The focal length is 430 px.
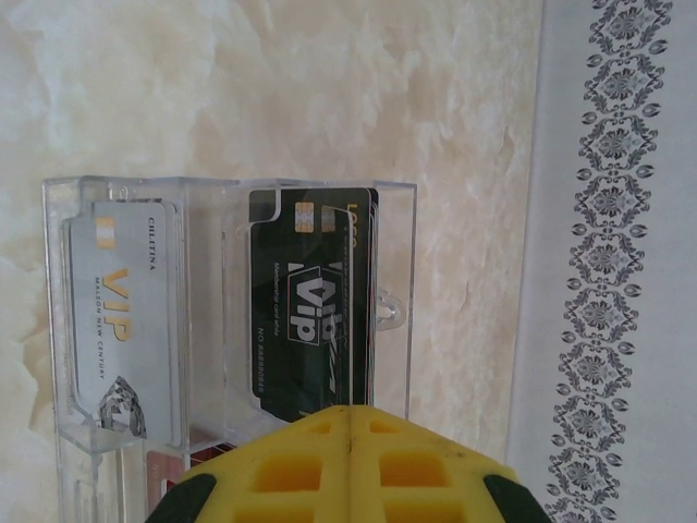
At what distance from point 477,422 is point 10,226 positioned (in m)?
0.407

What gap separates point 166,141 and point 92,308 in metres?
0.079

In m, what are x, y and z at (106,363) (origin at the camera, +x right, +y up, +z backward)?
(-0.090, -0.036, -0.157)

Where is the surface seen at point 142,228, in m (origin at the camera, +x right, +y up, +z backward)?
(-0.070, 0.013, -0.145)

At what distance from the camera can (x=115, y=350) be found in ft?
0.508

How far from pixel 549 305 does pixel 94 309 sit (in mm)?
455

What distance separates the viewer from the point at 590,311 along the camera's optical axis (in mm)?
455

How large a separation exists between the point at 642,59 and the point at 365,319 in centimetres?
45.1

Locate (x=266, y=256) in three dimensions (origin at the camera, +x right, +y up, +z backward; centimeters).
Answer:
(-3.2, 0.4, -16.5)

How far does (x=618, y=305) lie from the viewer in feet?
1.434

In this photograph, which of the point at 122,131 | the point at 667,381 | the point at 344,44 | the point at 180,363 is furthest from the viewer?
the point at 667,381

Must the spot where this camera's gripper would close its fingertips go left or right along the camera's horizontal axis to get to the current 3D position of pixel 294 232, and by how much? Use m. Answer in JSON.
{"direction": "left", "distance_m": 0.021}

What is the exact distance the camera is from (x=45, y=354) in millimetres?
165

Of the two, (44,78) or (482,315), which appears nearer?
(44,78)

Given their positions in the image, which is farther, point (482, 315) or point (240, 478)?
point (482, 315)

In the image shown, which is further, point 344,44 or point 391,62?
point 391,62

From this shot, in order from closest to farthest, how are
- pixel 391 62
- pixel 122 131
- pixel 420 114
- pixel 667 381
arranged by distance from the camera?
pixel 122 131 < pixel 391 62 < pixel 420 114 < pixel 667 381

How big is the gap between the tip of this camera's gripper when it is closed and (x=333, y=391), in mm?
65

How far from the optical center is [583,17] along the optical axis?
451 mm

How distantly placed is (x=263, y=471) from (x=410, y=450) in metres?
0.024

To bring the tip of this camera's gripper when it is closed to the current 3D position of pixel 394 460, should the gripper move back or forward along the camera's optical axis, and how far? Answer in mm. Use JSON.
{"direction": "back", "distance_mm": 23}

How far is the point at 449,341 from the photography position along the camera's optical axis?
372mm

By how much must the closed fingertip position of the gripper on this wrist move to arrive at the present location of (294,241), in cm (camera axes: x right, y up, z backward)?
(-2.1, 4.4, -6.5)

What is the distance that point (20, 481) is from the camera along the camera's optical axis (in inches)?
6.41

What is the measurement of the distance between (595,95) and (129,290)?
1.598ft

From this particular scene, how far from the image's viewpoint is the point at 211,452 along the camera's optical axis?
6.43 inches

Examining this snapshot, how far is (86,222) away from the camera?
0.504ft
